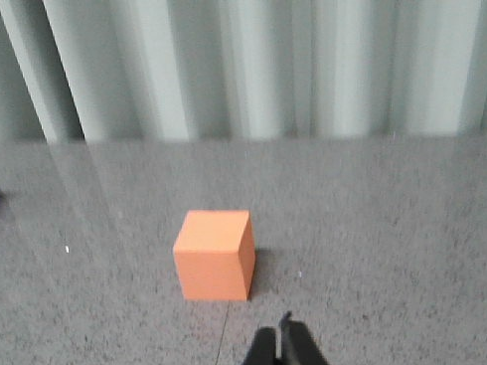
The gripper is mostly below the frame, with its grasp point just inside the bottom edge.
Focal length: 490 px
Along where the gripper points, the separation between its tips and the orange block is twenty-nine centimetres.
Centering the tool tip on the orange block calls for a sideways translation of six centimetres to the left.
